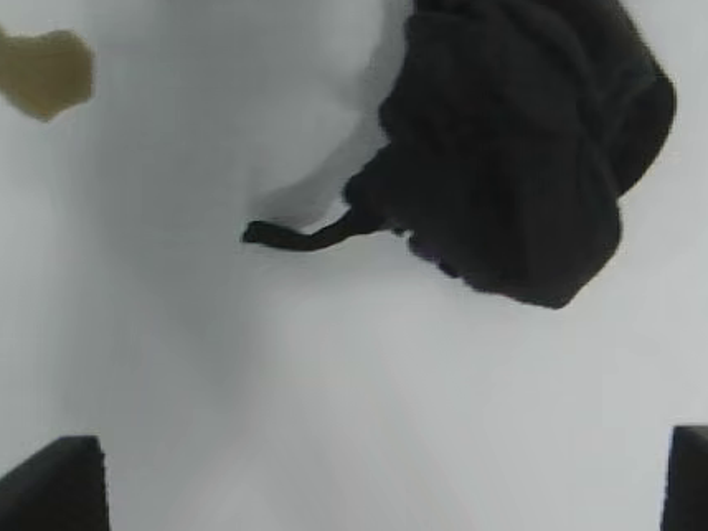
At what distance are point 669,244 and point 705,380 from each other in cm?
4.2

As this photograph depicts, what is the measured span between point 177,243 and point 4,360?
3.49 inches

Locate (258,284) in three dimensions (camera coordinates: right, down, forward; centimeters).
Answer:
(-3.3, 0.7, 28.9)

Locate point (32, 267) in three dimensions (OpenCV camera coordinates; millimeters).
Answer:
(-119, 1, 317)

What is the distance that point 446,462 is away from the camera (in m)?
0.277

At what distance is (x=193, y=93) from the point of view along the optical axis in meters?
0.287

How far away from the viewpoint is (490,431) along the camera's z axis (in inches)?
10.66

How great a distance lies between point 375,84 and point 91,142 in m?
0.106

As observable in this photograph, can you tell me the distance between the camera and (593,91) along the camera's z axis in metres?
0.214

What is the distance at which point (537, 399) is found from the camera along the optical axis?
0.265 metres

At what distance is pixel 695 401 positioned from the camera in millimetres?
251

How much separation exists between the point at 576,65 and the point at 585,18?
16 mm

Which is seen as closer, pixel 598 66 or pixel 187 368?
pixel 598 66

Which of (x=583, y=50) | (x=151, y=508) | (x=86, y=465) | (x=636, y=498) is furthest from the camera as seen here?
(x=151, y=508)

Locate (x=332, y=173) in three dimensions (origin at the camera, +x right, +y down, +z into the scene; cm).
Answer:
(-0.7, -3.0, 27.6)

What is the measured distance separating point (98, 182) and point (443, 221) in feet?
0.483

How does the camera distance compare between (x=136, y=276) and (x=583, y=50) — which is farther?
(x=136, y=276)

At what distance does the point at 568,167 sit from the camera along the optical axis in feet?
0.690

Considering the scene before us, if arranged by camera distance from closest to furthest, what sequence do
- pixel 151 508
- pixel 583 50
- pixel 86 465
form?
pixel 86 465 → pixel 583 50 → pixel 151 508

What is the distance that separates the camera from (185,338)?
0.301 metres

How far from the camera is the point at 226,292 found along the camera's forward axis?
29.3cm

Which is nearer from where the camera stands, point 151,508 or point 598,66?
point 598,66

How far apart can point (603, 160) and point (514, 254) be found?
3.5cm
